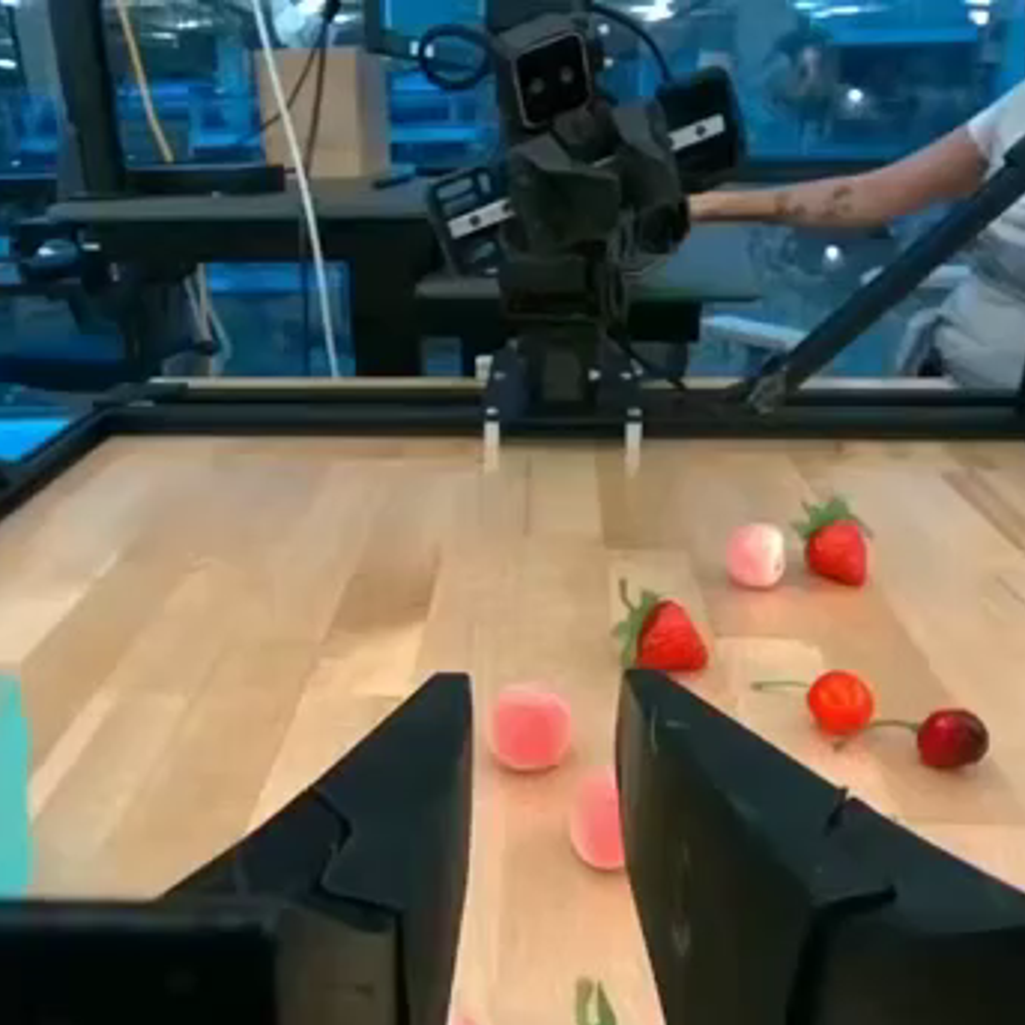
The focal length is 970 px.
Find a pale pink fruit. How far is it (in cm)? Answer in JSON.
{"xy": [533, 712], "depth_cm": 37.1}
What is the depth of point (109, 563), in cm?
55.7
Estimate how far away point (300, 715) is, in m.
0.416
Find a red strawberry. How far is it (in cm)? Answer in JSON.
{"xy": [832, 527], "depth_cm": 52.1}
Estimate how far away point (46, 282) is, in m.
2.011
